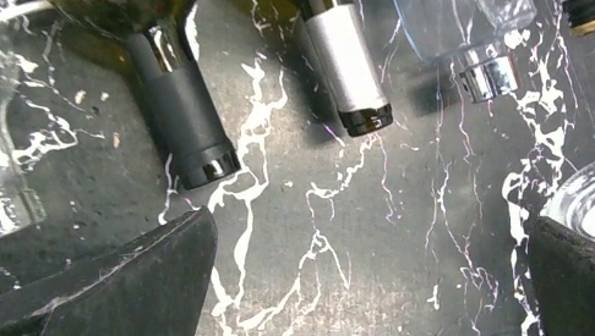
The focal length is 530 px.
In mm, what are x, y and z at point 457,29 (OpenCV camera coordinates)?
(93, -81, 297)

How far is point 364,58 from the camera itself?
280 mm

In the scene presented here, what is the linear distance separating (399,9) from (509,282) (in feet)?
0.675

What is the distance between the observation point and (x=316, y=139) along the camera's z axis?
1.080 ft

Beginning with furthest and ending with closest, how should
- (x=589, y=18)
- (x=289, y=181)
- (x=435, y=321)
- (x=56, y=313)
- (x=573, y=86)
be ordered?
(x=573, y=86) > (x=435, y=321) > (x=289, y=181) > (x=589, y=18) > (x=56, y=313)

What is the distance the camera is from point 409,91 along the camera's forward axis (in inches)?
13.62

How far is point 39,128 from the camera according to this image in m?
0.292

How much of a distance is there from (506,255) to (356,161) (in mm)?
132

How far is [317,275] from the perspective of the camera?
0.327 metres

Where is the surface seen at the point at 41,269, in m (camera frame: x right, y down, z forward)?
(-0.129, 0.052, 0.291)

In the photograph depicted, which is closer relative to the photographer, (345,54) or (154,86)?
(154,86)

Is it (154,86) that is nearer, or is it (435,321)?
(154,86)

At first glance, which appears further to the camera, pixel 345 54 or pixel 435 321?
pixel 435 321

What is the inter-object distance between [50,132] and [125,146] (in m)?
0.036

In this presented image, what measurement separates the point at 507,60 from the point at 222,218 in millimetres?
188

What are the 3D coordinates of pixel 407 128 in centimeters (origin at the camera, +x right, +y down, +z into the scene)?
(7.3, -2.6, 34.5)

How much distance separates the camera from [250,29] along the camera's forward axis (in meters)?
0.321

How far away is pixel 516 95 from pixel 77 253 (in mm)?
298

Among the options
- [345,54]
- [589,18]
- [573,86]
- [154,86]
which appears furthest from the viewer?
[573,86]

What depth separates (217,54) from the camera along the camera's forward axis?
315 mm

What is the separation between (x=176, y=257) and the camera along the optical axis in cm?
12.9

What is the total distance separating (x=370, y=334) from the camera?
0.334m

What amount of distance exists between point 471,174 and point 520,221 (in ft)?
0.177
